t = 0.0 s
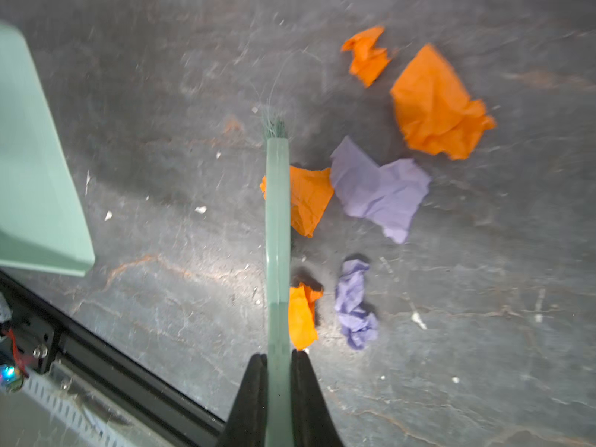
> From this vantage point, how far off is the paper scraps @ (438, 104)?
7.4 inches.
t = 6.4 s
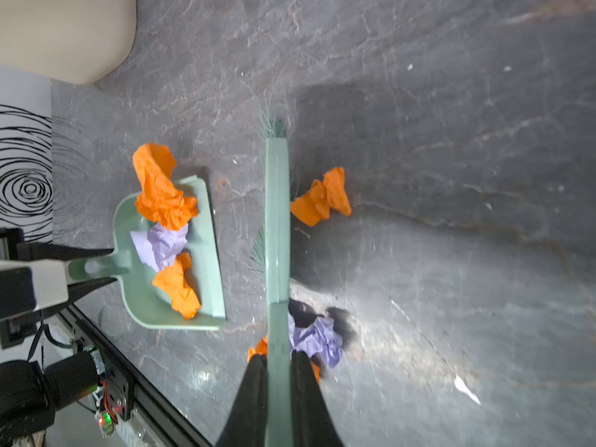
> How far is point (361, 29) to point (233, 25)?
4.8 inches.
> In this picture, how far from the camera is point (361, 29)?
6.7 inches.
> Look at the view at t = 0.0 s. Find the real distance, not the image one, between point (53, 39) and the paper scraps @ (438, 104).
15.6 inches.
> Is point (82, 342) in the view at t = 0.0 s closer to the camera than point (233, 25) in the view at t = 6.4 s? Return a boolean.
False
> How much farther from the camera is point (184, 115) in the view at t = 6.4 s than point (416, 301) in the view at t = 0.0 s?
1.4 inches.
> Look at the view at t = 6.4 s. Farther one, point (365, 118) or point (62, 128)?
Point (62, 128).
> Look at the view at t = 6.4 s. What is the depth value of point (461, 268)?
6.0 inches.
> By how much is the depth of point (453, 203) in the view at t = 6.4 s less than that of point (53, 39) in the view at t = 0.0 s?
4.1 inches.
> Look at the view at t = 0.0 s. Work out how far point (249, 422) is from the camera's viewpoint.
2.4 inches.
